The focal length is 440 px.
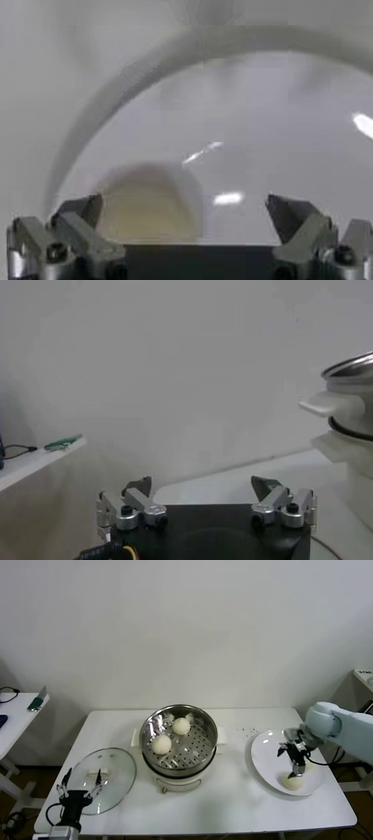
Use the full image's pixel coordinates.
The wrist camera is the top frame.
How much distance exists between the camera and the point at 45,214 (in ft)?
1.06

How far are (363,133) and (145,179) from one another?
16.3 cm

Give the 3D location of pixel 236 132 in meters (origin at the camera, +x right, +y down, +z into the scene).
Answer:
(0.036, -0.006, 0.321)

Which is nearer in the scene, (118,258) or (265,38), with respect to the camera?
(118,258)

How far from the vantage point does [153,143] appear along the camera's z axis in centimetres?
31.1

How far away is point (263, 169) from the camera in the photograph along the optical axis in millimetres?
329

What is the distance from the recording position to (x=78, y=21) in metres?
0.31

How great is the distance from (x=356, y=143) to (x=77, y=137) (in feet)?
0.68

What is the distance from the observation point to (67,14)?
31.1 centimetres

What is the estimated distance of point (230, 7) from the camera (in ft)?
1.05

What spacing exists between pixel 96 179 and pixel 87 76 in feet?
0.25

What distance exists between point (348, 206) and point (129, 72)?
19.3cm

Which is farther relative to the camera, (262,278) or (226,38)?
(226,38)

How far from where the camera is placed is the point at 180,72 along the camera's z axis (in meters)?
0.30

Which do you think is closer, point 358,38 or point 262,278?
point 262,278

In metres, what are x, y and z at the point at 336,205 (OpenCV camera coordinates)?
(0.112, 0.048, 0.337)

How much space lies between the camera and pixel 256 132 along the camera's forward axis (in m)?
0.32
